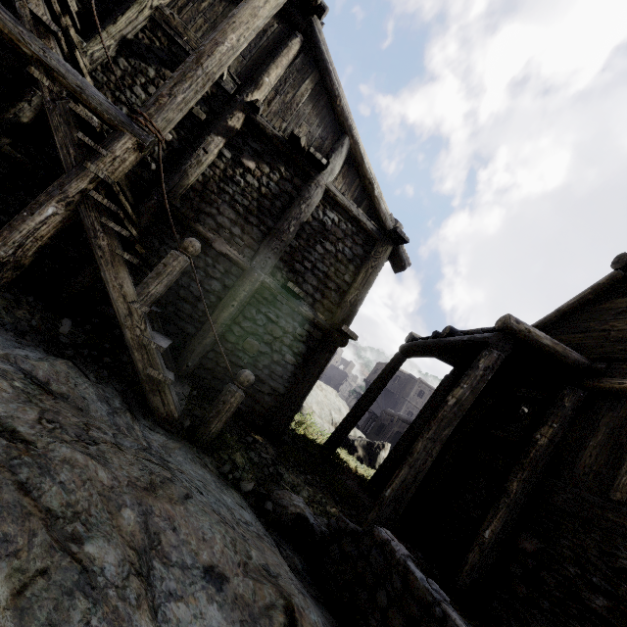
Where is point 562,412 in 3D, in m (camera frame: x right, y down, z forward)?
(5.18, 2.06, 6.51)

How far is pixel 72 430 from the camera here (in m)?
2.97

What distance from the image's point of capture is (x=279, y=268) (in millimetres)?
7355

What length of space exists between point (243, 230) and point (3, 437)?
5.48 m

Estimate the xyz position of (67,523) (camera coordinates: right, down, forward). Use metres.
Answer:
(-1.77, 1.51, 2.26)

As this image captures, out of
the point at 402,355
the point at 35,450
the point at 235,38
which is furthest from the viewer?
the point at 402,355

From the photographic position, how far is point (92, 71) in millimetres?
6051

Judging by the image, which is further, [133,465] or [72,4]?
[72,4]

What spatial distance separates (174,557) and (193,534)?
23cm

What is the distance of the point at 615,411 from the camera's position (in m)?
5.92

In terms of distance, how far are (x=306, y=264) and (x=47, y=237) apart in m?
4.76

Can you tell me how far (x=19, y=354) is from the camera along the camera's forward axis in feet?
11.8

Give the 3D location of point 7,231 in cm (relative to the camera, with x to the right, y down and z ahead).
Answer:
(-372, -99, 381)

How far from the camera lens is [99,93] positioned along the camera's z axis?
4.21 m

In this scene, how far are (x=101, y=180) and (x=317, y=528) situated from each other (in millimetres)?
5539

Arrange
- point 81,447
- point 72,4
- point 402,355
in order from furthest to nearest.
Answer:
point 402,355, point 72,4, point 81,447

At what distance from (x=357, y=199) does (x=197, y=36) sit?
193 inches

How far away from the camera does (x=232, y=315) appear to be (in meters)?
6.80

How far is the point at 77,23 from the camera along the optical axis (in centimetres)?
581

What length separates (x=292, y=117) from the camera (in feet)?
24.9

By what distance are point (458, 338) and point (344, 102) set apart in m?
6.64

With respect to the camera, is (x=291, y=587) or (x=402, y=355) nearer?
(x=291, y=587)

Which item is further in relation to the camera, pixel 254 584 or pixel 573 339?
pixel 573 339
